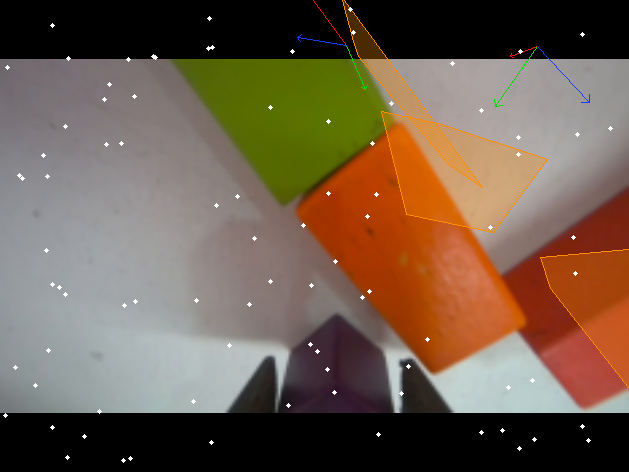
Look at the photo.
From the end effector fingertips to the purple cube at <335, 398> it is 16 mm.
